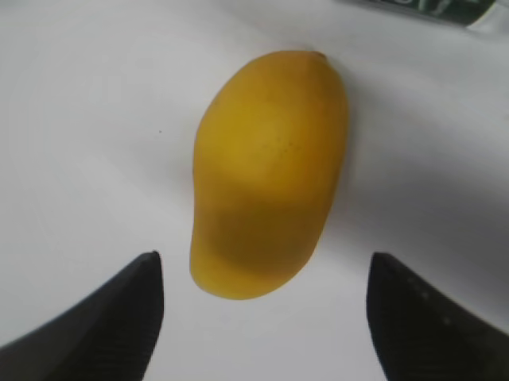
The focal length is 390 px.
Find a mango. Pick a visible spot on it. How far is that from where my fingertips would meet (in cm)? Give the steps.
Where the fingertips would meet: pixel (263, 292), depth ≈ 12.0 cm
Mango: pixel (271, 142), depth ≈ 14.7 cm
Forward = object depth − fingertip depth = 14.7 − 12.0 = 2.7 cm
Right of the fingertips ≈ 0.4 cm
Down from the fingertips ≈ -4.8 cm
Total distance = √(forward² + right² + down²) = √(2.7² + 0.4² + (-4.8)²) = 5.5 cm
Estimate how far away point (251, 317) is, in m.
0.226
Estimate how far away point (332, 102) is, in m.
0.153
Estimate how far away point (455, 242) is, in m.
0.200
